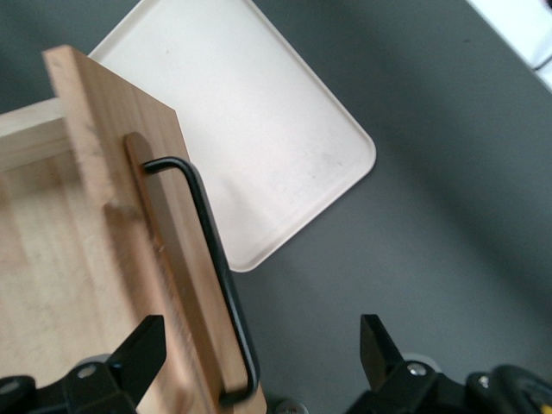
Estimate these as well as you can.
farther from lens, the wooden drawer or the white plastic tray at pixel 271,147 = The white plastic tray
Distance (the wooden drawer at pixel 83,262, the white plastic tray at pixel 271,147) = 28.2cm
